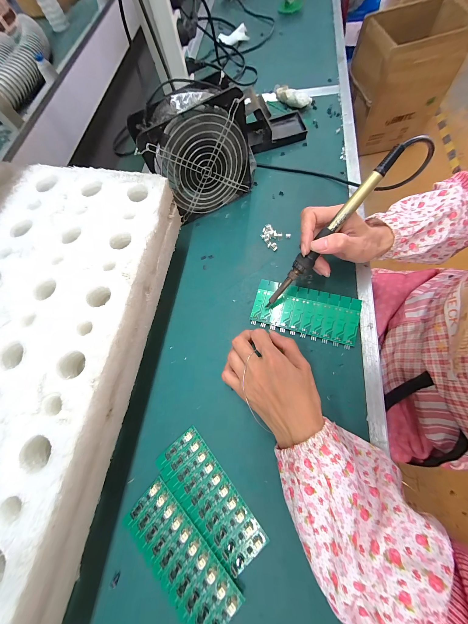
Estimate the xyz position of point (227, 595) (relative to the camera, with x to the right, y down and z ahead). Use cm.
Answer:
(-0.6, 28.0, 20.8)

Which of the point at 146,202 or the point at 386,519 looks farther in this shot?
the point at 146,202

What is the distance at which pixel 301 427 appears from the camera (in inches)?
8.12

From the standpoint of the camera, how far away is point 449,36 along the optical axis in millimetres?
924

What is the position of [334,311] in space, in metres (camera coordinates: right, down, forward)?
(0.135, 0.000, 0.284)

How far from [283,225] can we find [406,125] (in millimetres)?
1591

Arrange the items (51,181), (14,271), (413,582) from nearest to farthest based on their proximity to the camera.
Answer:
(413,582)
(14,271)
(51,181)

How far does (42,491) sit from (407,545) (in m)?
0.282

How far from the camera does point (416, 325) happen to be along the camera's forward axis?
0.351 m

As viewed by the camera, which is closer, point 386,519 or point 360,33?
point 386,519

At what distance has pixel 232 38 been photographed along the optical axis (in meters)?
0.581

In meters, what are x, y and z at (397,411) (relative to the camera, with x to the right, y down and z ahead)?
(0.287, 0.173, 0.369)

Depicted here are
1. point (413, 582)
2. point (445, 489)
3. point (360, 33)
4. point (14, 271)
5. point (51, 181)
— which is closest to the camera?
point (413, 582)

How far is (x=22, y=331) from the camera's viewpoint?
0.206 meters

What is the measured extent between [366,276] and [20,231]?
0.444 meters

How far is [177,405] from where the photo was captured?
11.13 inches

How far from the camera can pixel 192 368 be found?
11.85 inches

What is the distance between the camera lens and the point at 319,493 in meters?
0.183

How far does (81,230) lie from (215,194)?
214mm

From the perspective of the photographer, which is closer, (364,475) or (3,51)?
(364,475)

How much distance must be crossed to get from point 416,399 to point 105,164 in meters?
1.075

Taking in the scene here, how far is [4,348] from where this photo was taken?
7.84 inches

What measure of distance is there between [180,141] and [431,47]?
4.958 feet
